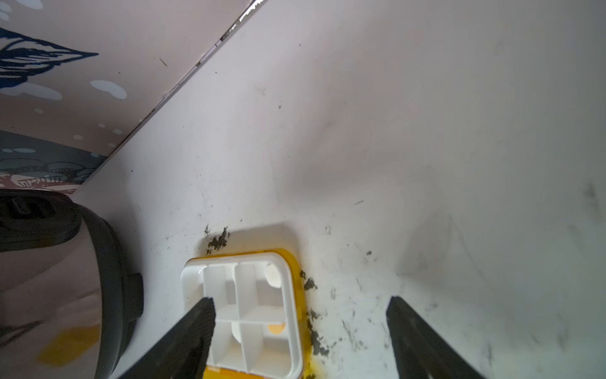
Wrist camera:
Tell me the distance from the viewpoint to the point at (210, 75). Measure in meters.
0.182

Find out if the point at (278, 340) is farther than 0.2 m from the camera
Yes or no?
no

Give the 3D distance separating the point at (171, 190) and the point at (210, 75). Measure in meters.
0.102

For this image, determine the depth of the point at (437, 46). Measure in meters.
0.108

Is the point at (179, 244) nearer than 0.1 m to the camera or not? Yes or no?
no

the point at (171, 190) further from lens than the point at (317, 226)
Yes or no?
yes

